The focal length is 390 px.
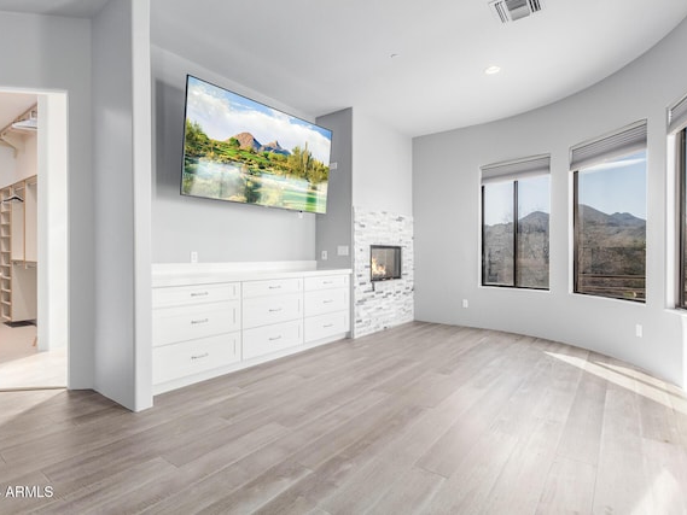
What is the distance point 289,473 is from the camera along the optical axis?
189 centimetres

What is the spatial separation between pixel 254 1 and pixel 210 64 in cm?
115

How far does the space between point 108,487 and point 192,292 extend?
1.57m

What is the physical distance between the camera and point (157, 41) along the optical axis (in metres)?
3.43

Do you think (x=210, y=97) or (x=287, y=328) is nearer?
(x=210, y=97)

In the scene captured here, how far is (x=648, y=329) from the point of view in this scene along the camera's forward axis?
3.47 metres

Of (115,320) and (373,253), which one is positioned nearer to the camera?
(115,320)

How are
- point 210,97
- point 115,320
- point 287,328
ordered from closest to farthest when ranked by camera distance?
point 115,320, point 210,97, point 287,328

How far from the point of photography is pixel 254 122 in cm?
382

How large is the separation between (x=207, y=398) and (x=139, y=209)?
1438 mm

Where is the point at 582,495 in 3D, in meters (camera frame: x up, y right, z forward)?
(-1.05, 1.06, 1.69)

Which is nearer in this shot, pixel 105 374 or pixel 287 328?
pixel 105 374

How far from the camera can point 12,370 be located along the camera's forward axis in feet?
11.6

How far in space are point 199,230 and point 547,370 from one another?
11.6 ft

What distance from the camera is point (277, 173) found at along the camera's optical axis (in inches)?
165

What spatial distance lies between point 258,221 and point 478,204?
305 centimetres

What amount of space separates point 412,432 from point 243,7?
3198 millimetres

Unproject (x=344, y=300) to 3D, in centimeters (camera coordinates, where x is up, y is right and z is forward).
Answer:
(-54, 2, 479)

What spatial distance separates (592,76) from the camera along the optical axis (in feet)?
12.9

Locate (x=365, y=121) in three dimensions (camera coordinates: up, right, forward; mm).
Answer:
(1807, 292, 5119)

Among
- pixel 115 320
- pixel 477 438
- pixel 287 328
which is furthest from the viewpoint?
pixel 287 328

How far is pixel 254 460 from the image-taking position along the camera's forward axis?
2.01 metres

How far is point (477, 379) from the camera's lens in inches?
129
